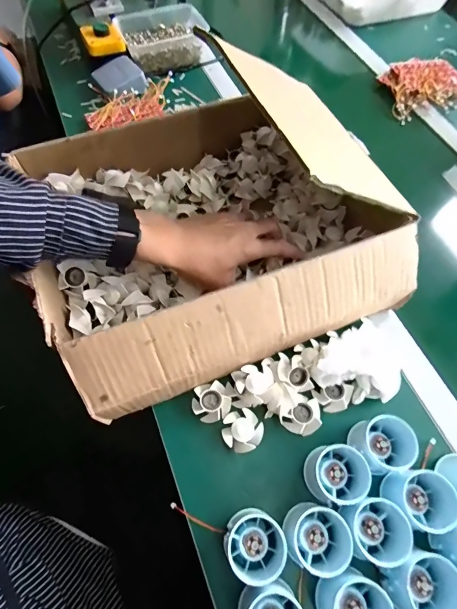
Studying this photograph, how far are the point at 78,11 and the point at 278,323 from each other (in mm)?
785

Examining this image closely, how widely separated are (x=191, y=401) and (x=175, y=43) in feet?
2.261

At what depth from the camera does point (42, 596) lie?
1.309 ft

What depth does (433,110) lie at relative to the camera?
70.0cm

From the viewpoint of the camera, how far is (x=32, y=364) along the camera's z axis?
2.209ft

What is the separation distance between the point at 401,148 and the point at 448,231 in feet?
0.697

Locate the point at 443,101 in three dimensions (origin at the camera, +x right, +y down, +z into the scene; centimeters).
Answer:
(41.9, -39.5, 68.6)

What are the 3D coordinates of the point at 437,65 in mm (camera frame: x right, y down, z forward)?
(445, -508, 749)

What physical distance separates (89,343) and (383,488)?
335 mm

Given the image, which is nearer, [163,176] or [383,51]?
[163,176]

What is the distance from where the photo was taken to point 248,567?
327 mm

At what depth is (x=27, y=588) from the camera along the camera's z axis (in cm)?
39.1

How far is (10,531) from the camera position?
0.430 metres

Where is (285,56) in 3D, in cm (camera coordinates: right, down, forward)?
(21.9, -95.8, 135.8)

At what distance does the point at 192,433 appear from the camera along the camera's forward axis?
15.44 inches

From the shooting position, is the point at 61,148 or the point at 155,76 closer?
the point at 61,148

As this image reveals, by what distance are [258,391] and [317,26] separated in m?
1.043

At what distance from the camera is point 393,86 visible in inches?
28.30

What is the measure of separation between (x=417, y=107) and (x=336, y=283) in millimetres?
558

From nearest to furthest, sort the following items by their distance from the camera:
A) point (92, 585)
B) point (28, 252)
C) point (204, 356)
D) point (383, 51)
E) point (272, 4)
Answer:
point (28, 252) → point (204, 356) → point (92, 585) → point (383, 51) → point (272, 4)

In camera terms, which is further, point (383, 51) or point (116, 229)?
point (383, 51)

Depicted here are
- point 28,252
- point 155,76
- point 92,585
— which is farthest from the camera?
point 155,76

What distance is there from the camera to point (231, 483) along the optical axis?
0.364 meters
